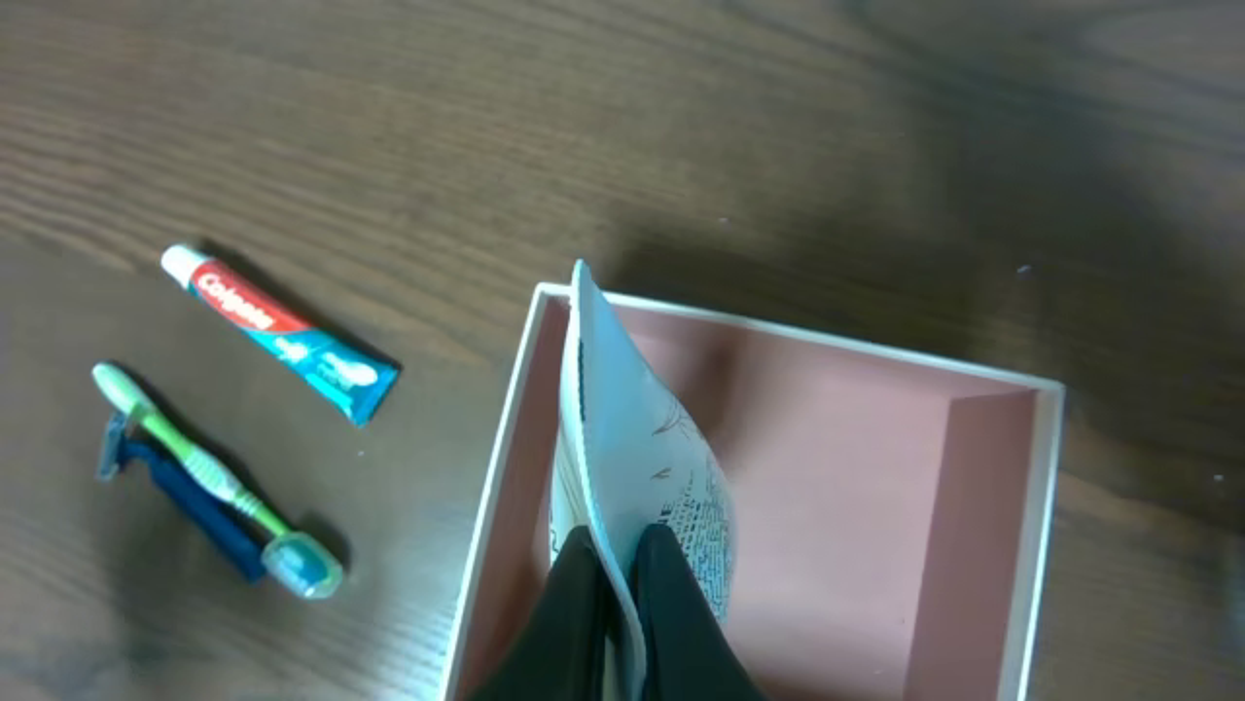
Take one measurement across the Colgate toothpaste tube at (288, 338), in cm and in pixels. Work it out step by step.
True size ≈ 14.4 cm
Opposite edges: (164, 255), (380, 399)
Size in the image = √((380 - 164)² + (399 - 255)²) = 260 px
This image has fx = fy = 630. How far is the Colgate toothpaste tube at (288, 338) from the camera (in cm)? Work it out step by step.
Distance from the camera = focal length · true size / size in the image = 630 · 14.4 / 260 = 34.9 cm
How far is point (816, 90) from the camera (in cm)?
33.4
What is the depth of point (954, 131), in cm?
32.3
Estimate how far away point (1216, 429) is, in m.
0.291
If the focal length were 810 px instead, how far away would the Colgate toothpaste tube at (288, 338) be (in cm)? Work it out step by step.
Distance from the camera = focal length · true size / size in the image = 810 · 14.4 / 260 = 44.9 cm
